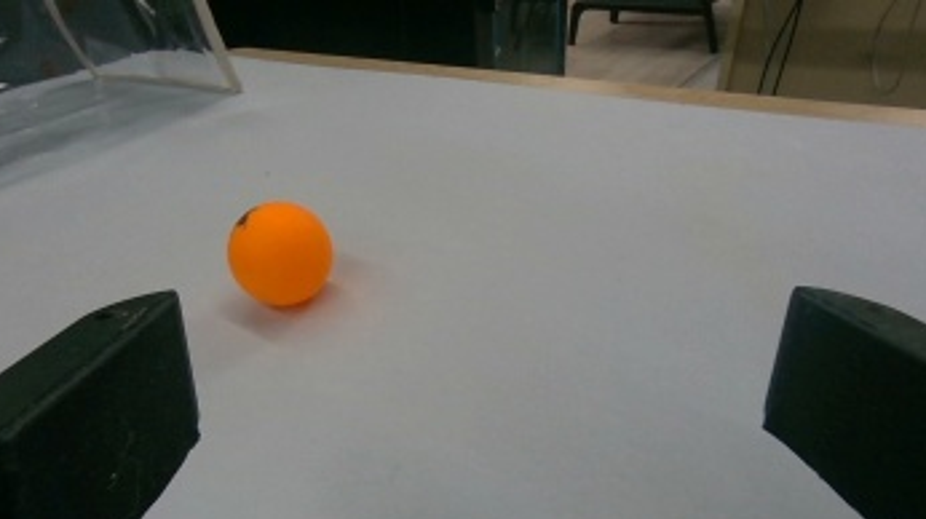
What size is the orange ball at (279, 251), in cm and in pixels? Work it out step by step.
Real span ≈ 4.0 cm
Opposite edges: (279, 201), (279, 306)
Apparent span = 306 - 201 = 105 px
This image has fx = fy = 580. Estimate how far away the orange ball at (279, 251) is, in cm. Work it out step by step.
Distance from the camera = focal length * real span / apparent span = 580 * 4.0 / 105 = 22.1 cm
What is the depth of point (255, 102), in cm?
47.1
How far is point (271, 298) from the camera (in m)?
0.22
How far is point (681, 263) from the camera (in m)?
0.23
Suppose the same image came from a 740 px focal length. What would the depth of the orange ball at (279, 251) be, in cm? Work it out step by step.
Distance from the camera = focal length * real span / apparent span = 740 * 4.0 / 105 = 28.2 cm
